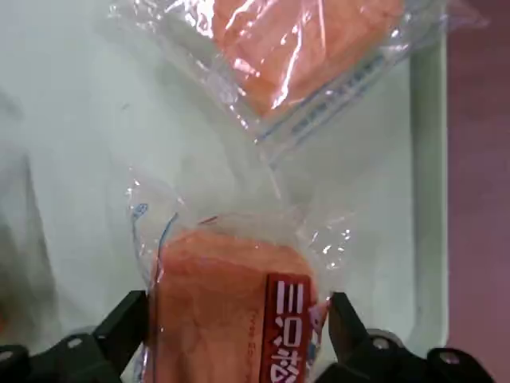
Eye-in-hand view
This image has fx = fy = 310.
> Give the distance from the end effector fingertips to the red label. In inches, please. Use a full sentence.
The Euclidean distance from the gripper fingertips to the red label is 1.4 in.
